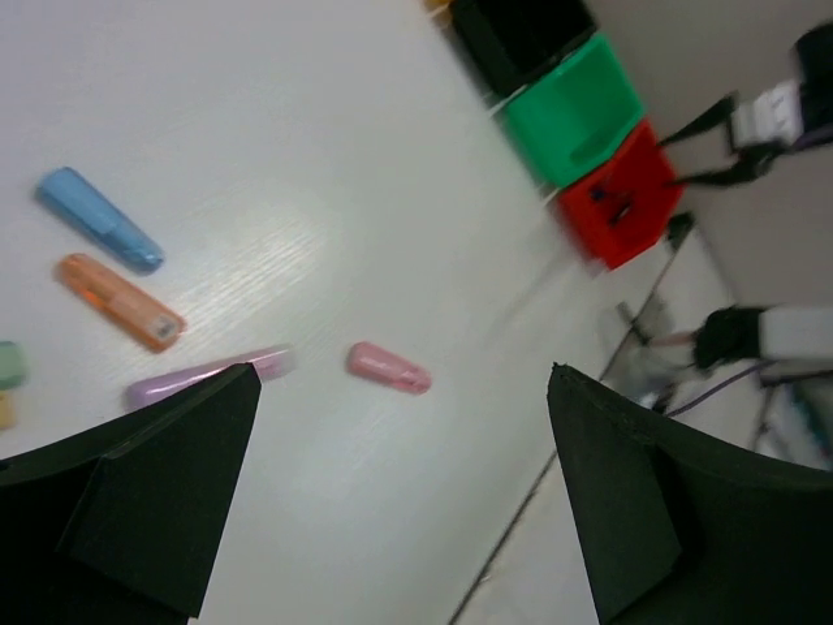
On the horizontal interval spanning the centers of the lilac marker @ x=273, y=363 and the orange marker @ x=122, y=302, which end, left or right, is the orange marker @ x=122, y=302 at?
left

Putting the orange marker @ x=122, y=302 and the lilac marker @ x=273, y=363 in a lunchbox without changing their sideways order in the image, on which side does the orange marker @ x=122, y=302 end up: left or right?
left

